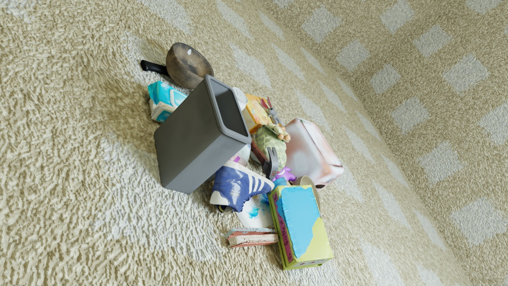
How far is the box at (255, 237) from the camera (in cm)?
93.0
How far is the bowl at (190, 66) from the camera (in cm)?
116.5
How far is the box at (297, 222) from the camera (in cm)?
101.5
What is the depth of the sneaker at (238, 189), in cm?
95.3
